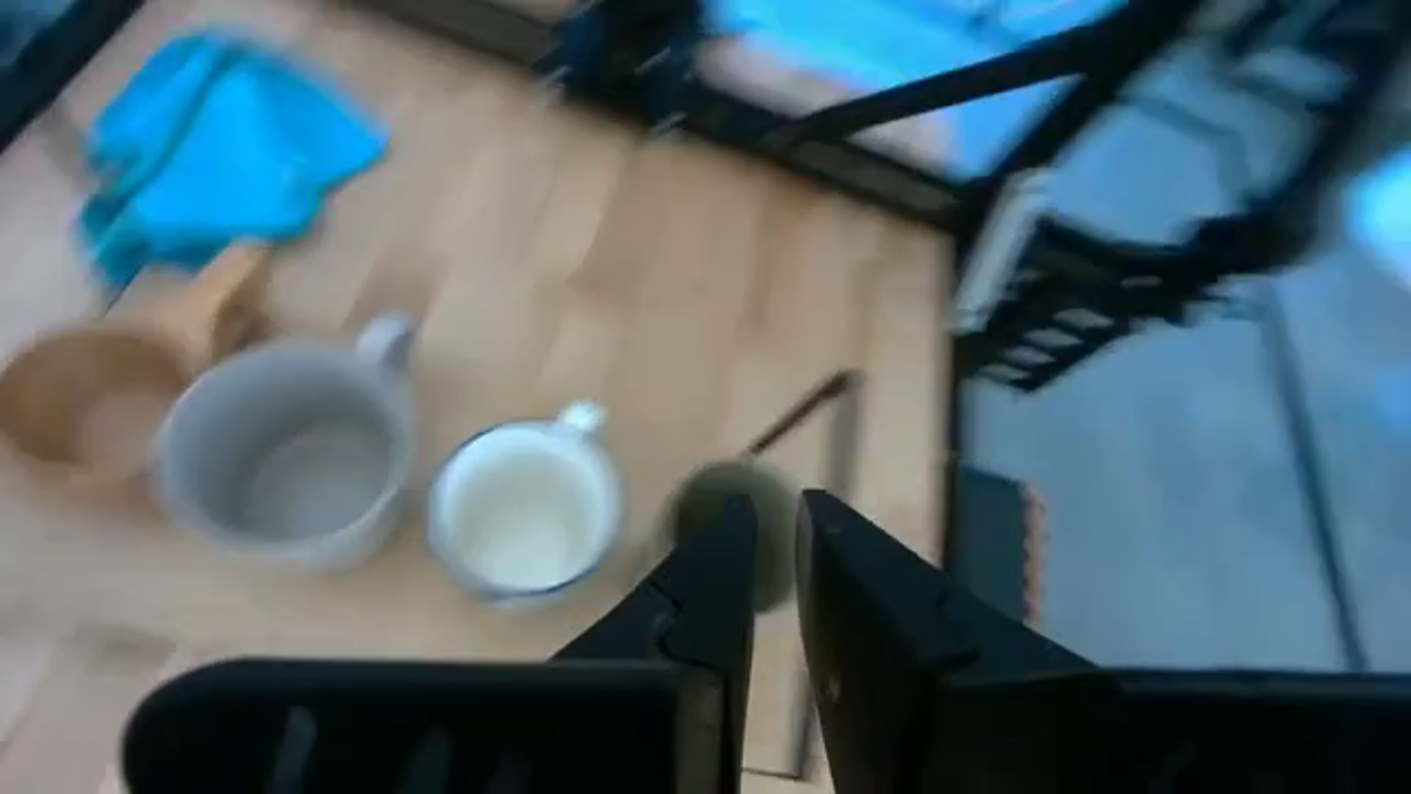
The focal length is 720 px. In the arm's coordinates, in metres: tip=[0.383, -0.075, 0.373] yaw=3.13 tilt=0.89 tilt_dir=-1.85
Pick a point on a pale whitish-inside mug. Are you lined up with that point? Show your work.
Pale whitish-inside mug: pixel (525, 492)
Spot straight below the gripper: (536, 719)
Error right in the image ≈ -0.029 m
Error up in the image ≈ 0.093 m
Image right, in the arm's axes = (cos(yaw), sin(yaw)) = (cos(3.13), sin(3.13)) = (-1.000, 0.012)
Image up, in the arm's axes = (-sin(yaw), cos(yaw)) = (-0.012, -1.000)
Move = error right * image right + error up * image up = -0.029 * (-1.000, 0.012) + 0.093 * (-0.012, -1.000) = (0.028, -0.093) m
New position = tip + move = (0.383, -0.075) + (0.028, -0.093) = (0.411, -0.168) m
Distance to move = sqrt(0.028^2 + (-0.093)^2) = 0.097 m
Lined up (within 0.02 m)? 0.097 >= 0.02, so no
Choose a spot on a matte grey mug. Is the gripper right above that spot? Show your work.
Matte grey mug: pixel (287, 440)
Spot straight below the gripper: (536, 719)
Error right in the image ≈ -0.159 m
Error up in the image ≈ 0.133 m
Image right, in the arm's axes = (cos(yaw), sin(yaw)) = (cos(3.13), sin(3.13)) = (-1.000, 0.012)
Image up, in the arm's axes = (-sin(yaw), cos(yaw)) = (-0.012, -1.000)
Move = error right * image right + error up * image up = -0.159 * (-1.000, 0.012) + 0.133 * (-0.012, -1.000) = (0.157, -0.135) m
New position = tip + move = (0.383, -0.075) + (0.157, -0.135) = (0.540, -0.210) m
Distance to move = sqrt(0.157^2 + (-0.135)^2) = 0.207 m
Lined up (within 0.02 m)? 0.207 >= 0.02, so no
